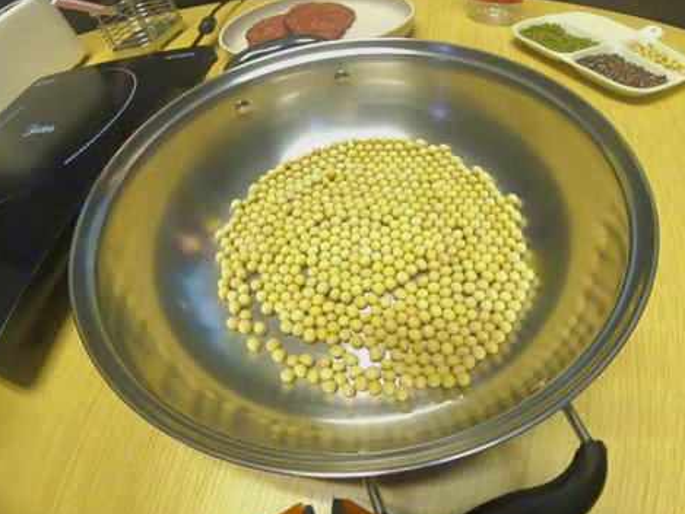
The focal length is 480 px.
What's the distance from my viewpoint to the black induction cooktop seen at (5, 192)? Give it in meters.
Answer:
0.289 m
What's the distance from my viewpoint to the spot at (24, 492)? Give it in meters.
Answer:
0.192 m
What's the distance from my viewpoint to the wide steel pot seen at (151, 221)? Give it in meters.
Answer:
0.240 m
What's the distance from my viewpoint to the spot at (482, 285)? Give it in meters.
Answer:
0.224 m
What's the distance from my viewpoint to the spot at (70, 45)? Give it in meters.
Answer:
0.524 m
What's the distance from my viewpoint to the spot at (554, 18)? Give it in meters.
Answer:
0.425 m
